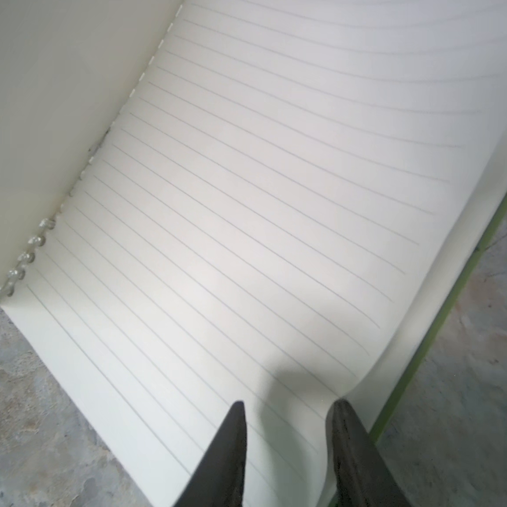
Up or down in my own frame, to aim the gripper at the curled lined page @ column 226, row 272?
Up.
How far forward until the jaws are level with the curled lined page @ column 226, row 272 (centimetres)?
4.1 centimetres.
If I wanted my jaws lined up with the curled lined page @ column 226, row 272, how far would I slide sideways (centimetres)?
Left by 2.5 centimetres.
